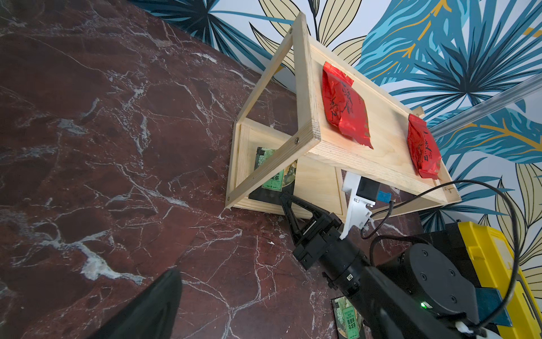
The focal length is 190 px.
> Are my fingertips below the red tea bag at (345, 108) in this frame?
Yes.
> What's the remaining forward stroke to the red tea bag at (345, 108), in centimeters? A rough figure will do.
15 centimeters forward.
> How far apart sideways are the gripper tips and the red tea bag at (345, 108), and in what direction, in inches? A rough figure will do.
Approximately 3 inches to the right.
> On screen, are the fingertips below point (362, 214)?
Yes.
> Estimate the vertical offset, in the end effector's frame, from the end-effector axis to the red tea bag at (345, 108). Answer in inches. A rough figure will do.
Move the gripper 2 inches up.
